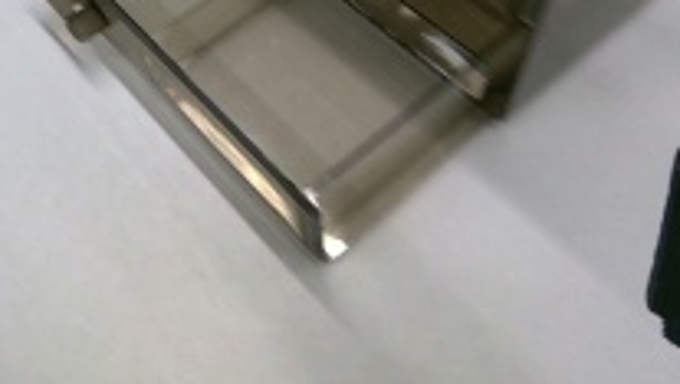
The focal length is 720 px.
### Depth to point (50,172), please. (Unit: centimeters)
20.2 centimeters.

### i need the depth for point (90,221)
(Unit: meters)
0.194 meters.

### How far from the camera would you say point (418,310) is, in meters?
0.184 meters.

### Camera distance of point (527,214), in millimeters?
197 millimeters.

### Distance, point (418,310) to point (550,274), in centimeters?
3.4 centimeters.

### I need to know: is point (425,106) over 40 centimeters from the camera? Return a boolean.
False

